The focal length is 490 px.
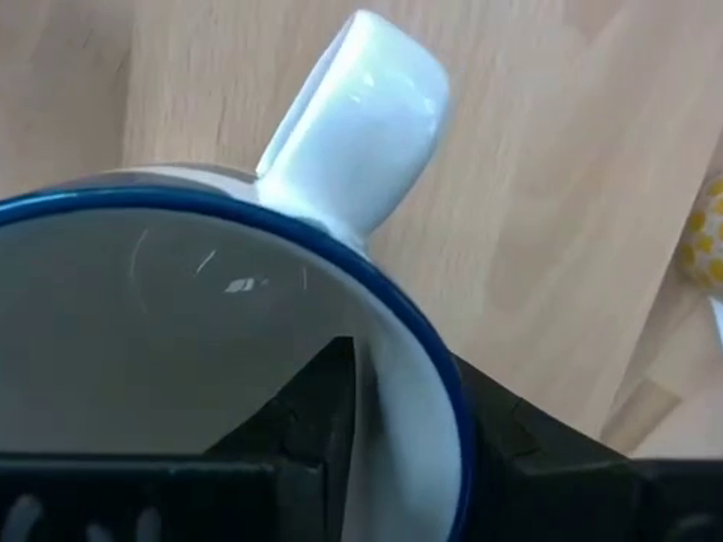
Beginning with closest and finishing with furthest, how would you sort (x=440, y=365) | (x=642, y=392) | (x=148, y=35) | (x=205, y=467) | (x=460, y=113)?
1. (x=205, y=467)
2. (x=440, y=365)
3. (x=148, y=35)
4. (x=460, y=113)
5. (x=642, y=392)

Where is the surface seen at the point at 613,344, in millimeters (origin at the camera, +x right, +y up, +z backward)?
(99, -29, -194)

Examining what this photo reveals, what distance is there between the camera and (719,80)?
0.169 m

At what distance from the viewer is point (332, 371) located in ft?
0.279

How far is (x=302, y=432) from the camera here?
6.3 centimetres

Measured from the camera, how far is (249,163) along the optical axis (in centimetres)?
15.0

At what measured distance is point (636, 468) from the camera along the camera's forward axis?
3.8 centimetres

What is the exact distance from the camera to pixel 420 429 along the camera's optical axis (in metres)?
0.080

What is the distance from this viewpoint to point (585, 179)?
0.563 ft

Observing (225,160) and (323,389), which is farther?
(225,160)

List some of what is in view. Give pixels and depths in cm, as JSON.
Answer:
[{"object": "handle", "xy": [357, 106], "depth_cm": 8.5}]

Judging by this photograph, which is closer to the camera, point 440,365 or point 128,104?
point 440,365

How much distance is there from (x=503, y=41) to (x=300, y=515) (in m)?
0.155

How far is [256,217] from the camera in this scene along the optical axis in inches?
2.50

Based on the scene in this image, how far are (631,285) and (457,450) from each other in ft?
0.481

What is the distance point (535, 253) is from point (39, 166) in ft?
0.615

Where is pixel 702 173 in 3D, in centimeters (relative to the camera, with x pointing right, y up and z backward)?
(12.3, 3.5, -17.9)

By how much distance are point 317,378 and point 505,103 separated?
4.66 inches
